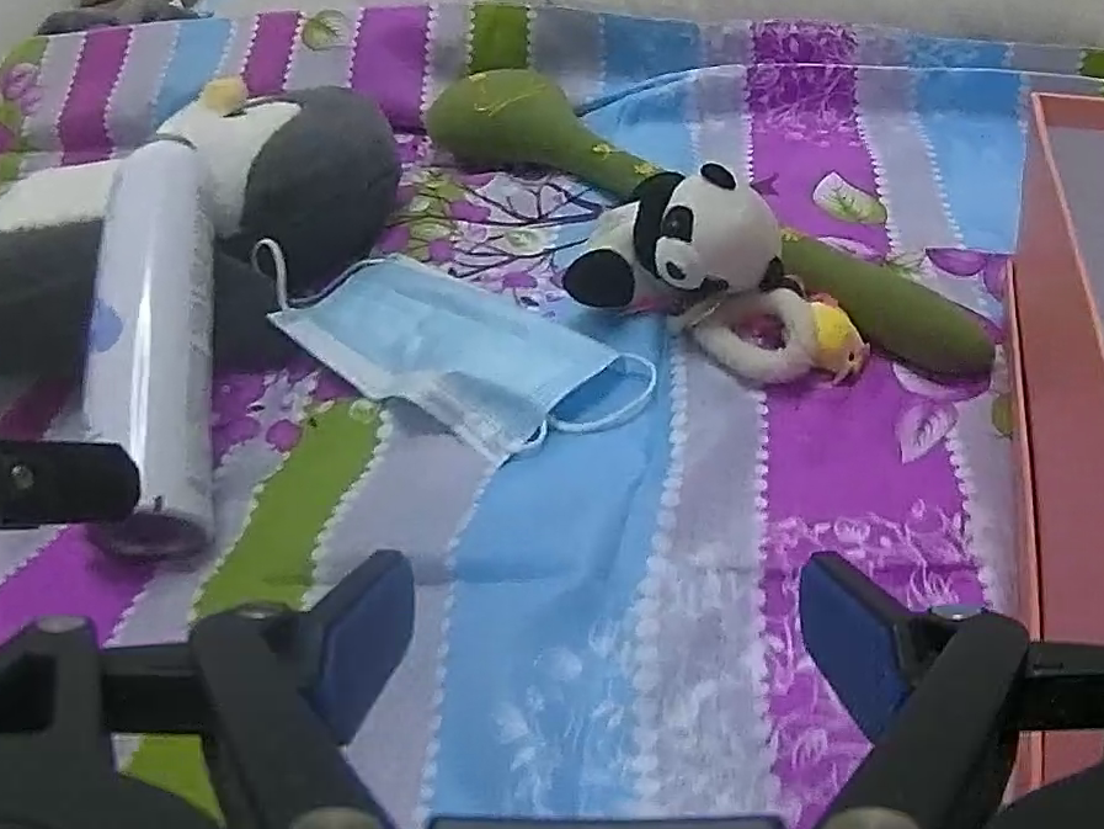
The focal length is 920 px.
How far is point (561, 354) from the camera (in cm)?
41.0
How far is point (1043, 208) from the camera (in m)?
0.311
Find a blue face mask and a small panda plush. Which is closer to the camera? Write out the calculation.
Blue face mask: at (404, 330), depth ≈ 45.3 cm
Small panda plush: at (691, 242), depth ≈ 39.8 cm
Depths: 39.8 < 45.3
Answer: small panda plush
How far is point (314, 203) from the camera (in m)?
0.470
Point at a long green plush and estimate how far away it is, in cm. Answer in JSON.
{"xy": [492, 120], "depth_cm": 60.1}
